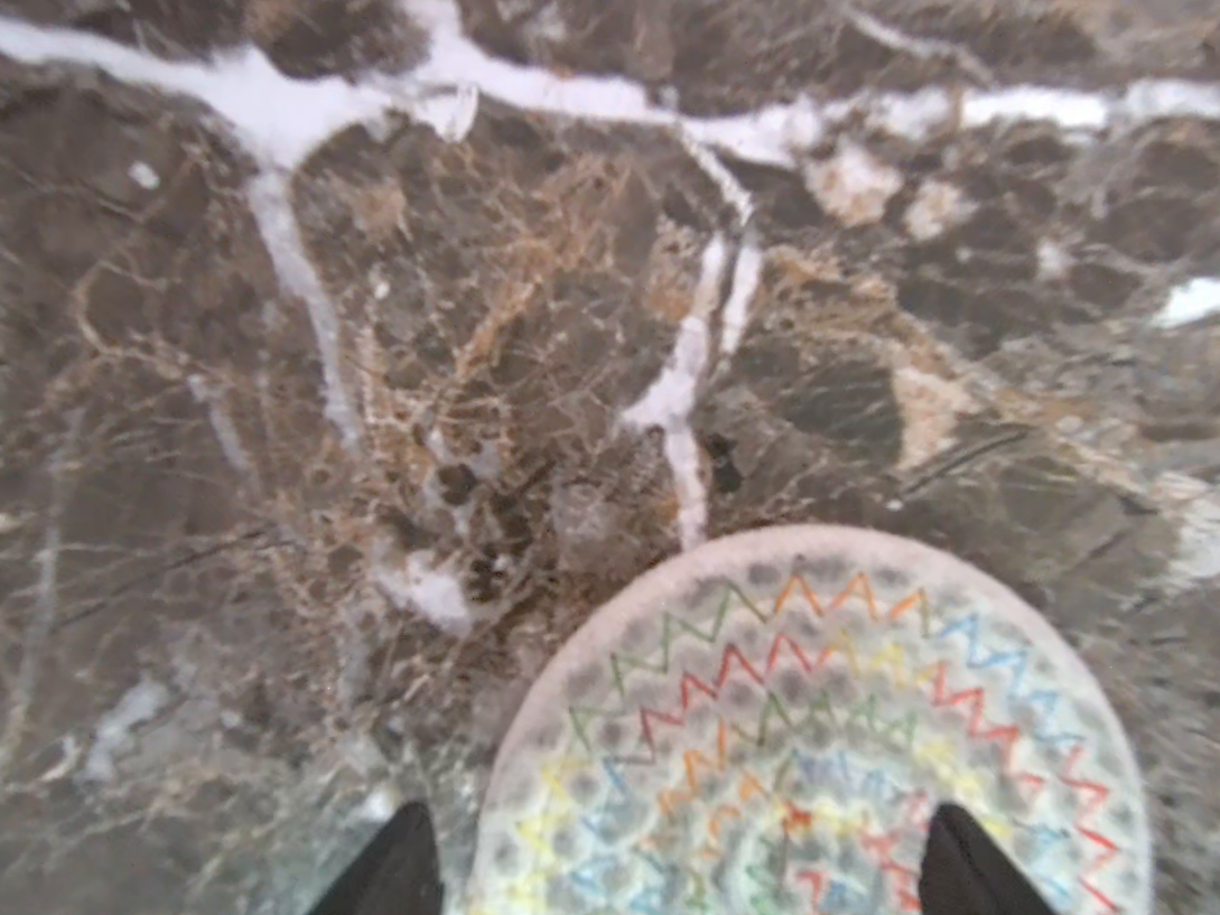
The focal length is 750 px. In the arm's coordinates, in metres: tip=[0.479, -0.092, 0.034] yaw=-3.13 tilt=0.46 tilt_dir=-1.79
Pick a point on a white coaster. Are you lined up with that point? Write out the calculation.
White coaster: at (811, 682)
Where the gripper would land: (656, 788)
Offset right in the picture ≈ 0.023 m
Offset up in the picture ≈ 0.014 m
Picture right, in the arm's axes = (cos(yaw), sin(yaw)) = (cos(-3.13), sin(-3.13)) = (-1.000, -0.012)
Picture up, in the arm's axes = (-sin(yaw), cos(yaw)) = (0.012, -1.000)
Move = offset right · picture right + offset up · picture up = 0.023 · (-1.000, -0.012) + 0.014 · (0.012, -1.000) = (-0.023, -0.014) m
New position = tip + move = (0.479, -0.092) + (-0.023, -0.014) = (0.456, -0.106) m
Distance to move = √((-0.023)² + (-0.014)²) = 0.027 m
Lined up (within 0.02 m)? 0.027 ≥ 0.02, so no
